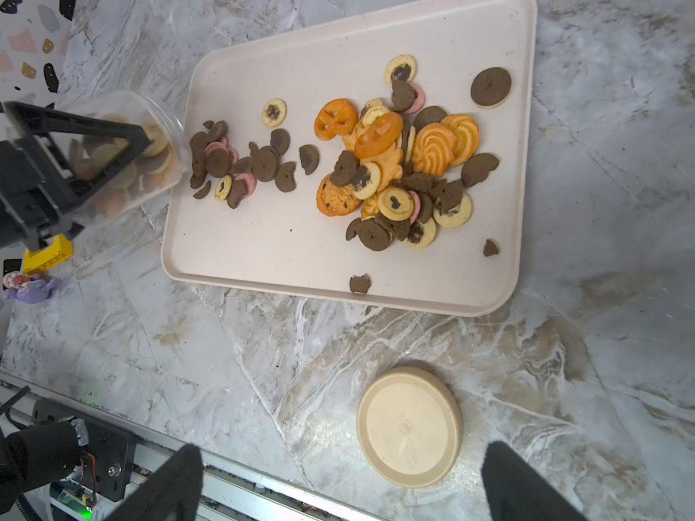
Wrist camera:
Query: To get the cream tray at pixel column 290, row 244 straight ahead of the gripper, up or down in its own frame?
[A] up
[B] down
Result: [B] down
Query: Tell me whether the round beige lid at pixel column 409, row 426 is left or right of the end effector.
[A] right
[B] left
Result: [A] right
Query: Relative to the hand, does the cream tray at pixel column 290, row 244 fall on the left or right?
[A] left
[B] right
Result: [A] left
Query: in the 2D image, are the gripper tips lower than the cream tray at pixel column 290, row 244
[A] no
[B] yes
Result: [B] yes
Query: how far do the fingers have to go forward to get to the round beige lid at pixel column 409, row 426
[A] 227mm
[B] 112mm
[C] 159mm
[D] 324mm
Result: [B] 112mm
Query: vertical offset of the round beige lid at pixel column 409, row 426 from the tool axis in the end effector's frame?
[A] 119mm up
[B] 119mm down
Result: [B] 119mm down
